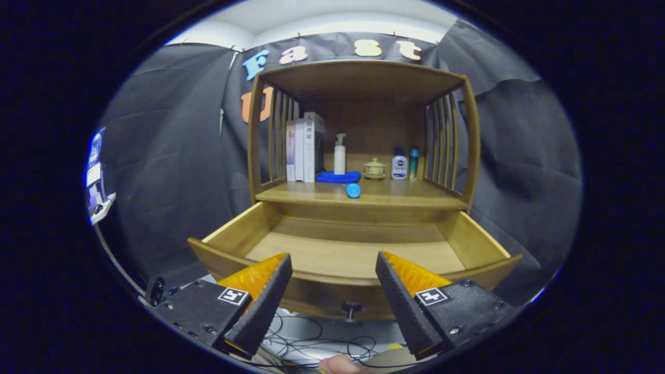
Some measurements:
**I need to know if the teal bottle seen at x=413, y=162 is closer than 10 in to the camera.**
No.

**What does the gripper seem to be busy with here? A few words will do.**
opening or closing a drawer

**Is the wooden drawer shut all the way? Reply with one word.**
No

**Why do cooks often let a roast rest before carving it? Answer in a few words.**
so it keeps its juices

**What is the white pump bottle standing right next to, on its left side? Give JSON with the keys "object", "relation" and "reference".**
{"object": "white pump bottle", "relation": "next to", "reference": "books"}

